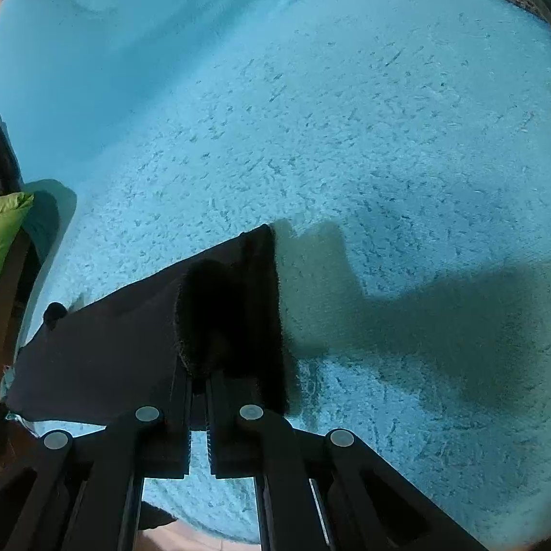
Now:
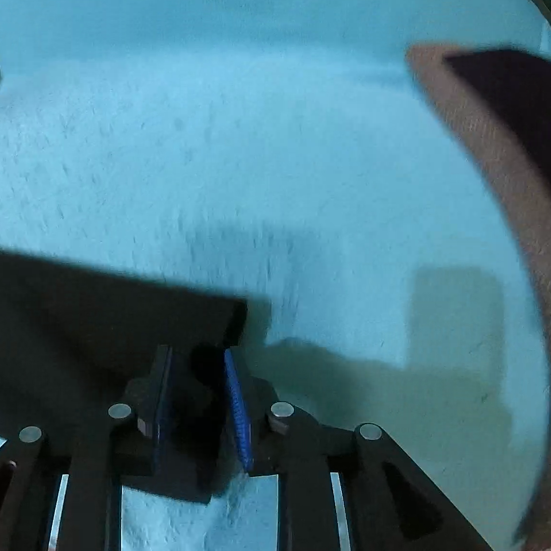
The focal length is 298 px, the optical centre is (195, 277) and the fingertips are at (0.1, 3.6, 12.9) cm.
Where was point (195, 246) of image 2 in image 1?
[228, 214]
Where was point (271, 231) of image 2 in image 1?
[276, 163]
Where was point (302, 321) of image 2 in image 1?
[322, 212]
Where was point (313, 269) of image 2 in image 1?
[317, 165]
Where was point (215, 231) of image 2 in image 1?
[238, 193]
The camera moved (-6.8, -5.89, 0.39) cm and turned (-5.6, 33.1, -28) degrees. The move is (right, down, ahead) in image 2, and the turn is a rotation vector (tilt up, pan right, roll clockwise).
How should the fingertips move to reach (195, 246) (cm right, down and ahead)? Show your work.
Match in image 1: (228, 214)
Lens distortion: small
Without the rotation = (228, 214) rotated by (5.6, -33.1, 28) degrees = (90, 158)
Shift in x = 90 - 195 = -105 px
Pixels from centre = 90 - 195 = -105 px
Depth = (focal length * move right - pixels from centre * move ahead) / shift = (298 * (-6.8) - (-105) * 0.39) / (-105) = (-2026.4 - (-40.95)) / (-105) = -1985.45 / (-105) = 18.9 cm
Right of the camera = (x - centre x) * depth / focal length = (195 - 195) * 18.9 / 298 = 0.0 cm
Down from the camera = (y - centre y) * depth / focal length = (246 - 277) * 18.9 / 298 = -2.0 cm
From the fingertips = (right, down, depth) - fingertips = (0.0, -2.0, 18.9) - (0.1, 3.6, 12.9) = (-0.1, -5.6, 6.0) cm
Would closing now pinch that exact spot? no
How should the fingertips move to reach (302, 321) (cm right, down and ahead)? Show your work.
Match in image 1: (322, 212)
Lens distortion: significant, but it mostly cancels in the depth
Without the rotation = (322, 212) rotated by (5.6, -33.1, 28) degrees = (171, 211)
Shift in x = 171 - 302 = -131 px
Pixels from centre = 171 - 195 = -24 px
Depth = (focal length * move right - pixels from centre * move ahead) / shift = (298 * (-6.8) - (-24) * 0.39) / (-131) = (-2026.4 - (-9.36)) / (-131) = -2017.04 / (-131) = 15.4 cm
Right of the camera: about 5.9 cm
Down from the camera: about 2.4 cm
From the fingertips = (right, down, depth) - fingertips = (5.9, 2.4, 15.4) - (0.1, 3.6, 12.9) = (5.8, -1.2, 2.5) cm
Would closing now pinch that exact spot? no
